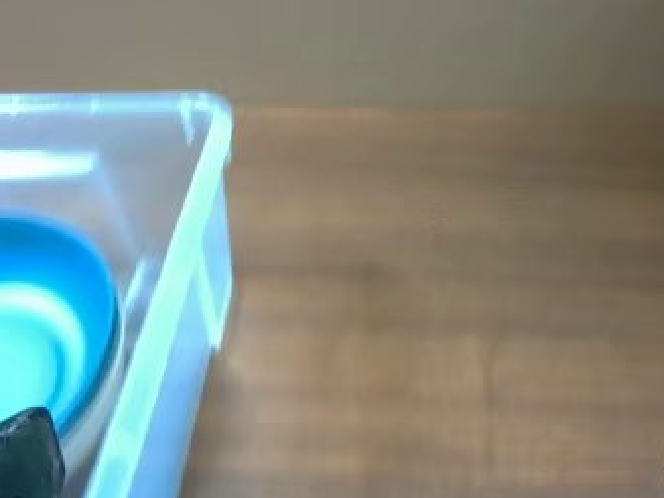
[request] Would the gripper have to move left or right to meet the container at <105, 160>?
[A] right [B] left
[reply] [B] left
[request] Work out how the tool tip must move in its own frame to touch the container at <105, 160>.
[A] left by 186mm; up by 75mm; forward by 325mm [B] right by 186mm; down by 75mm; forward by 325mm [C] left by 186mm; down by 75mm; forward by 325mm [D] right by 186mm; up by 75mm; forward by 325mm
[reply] [C] left by 186mm; down by 75mm; forward by 325mm
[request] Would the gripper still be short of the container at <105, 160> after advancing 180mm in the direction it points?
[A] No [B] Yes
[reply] [B] Yes
